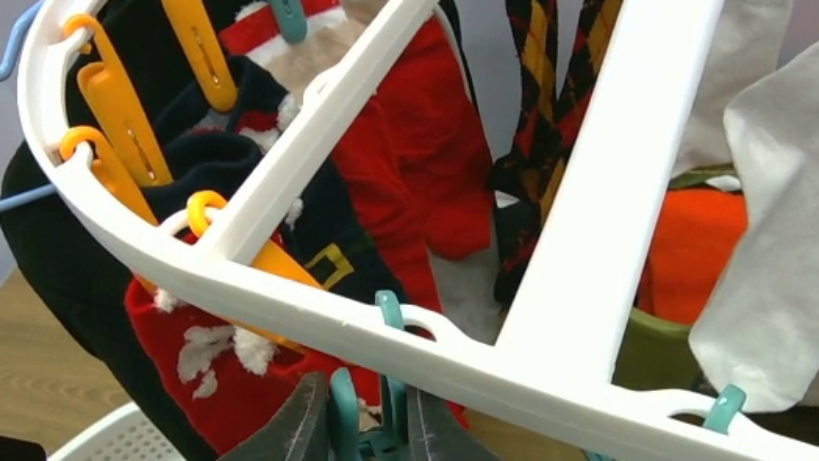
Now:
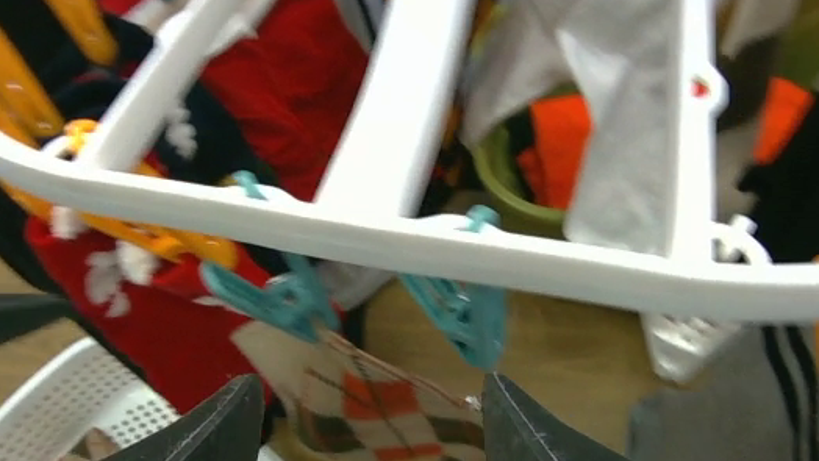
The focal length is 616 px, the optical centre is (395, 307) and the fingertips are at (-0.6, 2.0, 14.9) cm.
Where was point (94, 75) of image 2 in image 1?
[212, 127]
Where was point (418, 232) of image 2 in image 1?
[643, 419]
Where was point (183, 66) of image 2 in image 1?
[323, 144]
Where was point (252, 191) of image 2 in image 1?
[395, 312]
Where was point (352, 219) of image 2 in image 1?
[547, 385]
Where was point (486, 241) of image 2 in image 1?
[742, 449]
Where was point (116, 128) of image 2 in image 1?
[244, 211]
